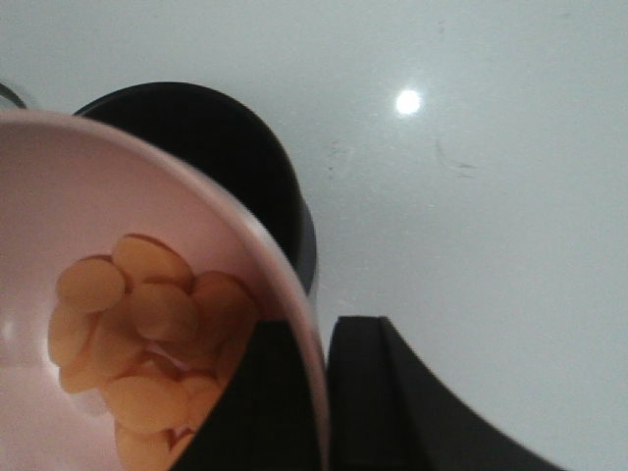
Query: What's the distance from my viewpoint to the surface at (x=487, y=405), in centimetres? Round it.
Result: Approximately 28 cm.
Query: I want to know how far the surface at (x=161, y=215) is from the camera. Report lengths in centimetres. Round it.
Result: Approximately 14 cm.
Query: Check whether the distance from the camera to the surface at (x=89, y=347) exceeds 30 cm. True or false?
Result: False.
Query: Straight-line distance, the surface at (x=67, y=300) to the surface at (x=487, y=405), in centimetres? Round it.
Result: Approximately 24 cm.
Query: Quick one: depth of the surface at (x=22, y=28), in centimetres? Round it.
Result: Approximately 43 cm.
